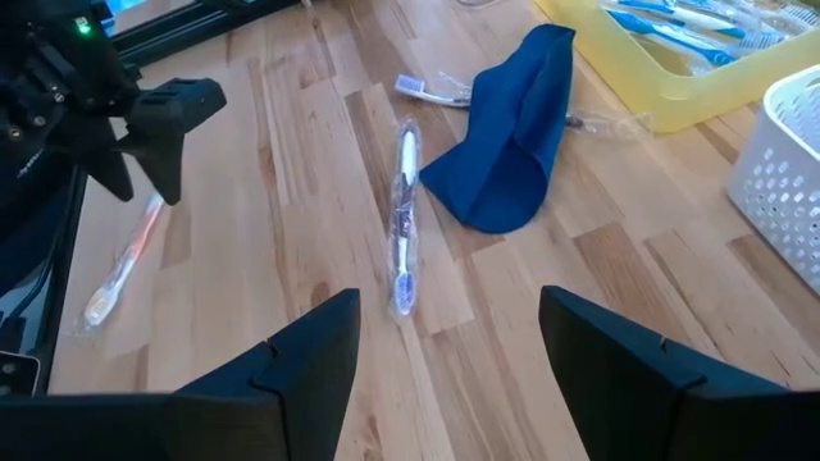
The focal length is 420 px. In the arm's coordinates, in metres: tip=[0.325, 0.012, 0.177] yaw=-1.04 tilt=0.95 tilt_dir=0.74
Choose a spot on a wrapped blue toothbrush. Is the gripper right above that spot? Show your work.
Wrapped blue toothbrush: pixel (405, 220)
Going straight down, the gripper lands at: (516, 411)
Offset right in the picture ≈ -0.071 m
Offset up in the picture ≈ 0.147 m
Picture right, in the arm's axes = (cos(yaw), sin(yaw)) = (cos(-1.04), sin(-1.04)) = (0.506, -0.862)
Picture up, in the arm's axes = (-sin(yaw), cos(yaw)) = (0.862, 0.506)
Move = offset right × picture right + offset up × picture up = -0.071 × (0.506, -0.862) + 0.147 × (0.862, 0.506) = (0.091, 0.136) m
Target = tip + move = (0.325, 0.012) + (0.091, 0.136) = (0.416, 0.148) m
Distance to move = √(0.091² + 0.136²) = 0.164 m
Lined up (within 0.02 m)? 0.164 ≥ 0.02, so no
